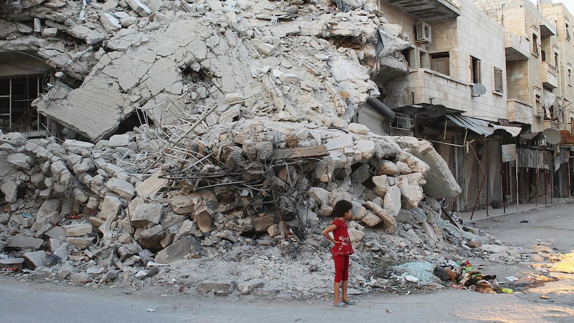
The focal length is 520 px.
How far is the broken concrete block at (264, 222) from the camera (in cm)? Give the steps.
Edge pixels: (252, 222), (274, 222)
True span ≈ 30.6 cm
Span in the image = 274 − 252 = 22 px
Depth = focal length × true span / span in the image = 520 × 30.6 / 22 = 723.3 cm
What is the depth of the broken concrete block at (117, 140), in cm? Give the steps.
Edge pixels: (108, 141), (130, 139)
True span ≈ 39.8 cm
Span in the image = √((130 − 108)² + (141 − 139)²) = 22 px
Depth = focal length × true span / span in the image = 520 × 39.8 / 22 = 940.7 cm
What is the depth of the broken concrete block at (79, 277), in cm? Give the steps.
Edge pixels: (69, 276), (91, 279)
True span ≈ 27.5 cm
Span in the image = √((91 − 69)² + (279 − 276)²) = 22 px
Depth = focal length × true span / span in the image = 520 × 27.5 / 22 = 650.0 cm
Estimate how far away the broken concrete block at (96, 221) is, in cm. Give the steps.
Edge pixels: (89, 217), (104, 223)
True span ≈ 24.3 cm
Span in the image = √((104 − 89)² + (223 − 217)²) = 16 px
Depth = focal length × true span / span in the image = 520 × 24.3 / 16 = 789.8 cm
